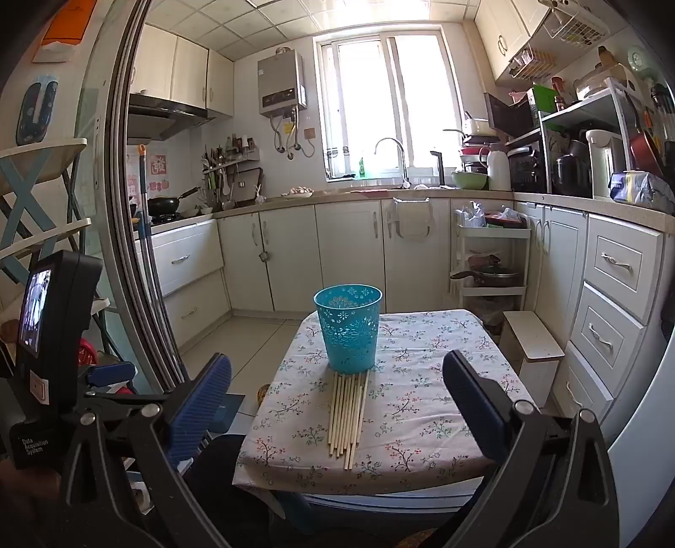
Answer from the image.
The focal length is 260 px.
The real-world length of the teal basket comes to approximately 19.2 centimetres.
A gripper closing on the teal basket needs an opening of about 10.8 centimetres.
From where the picture was taken, the floral cloth is about 32.0 centimetres away.
Seen from the camera, the teal basket lies at a depth of 45.2 centimetres.
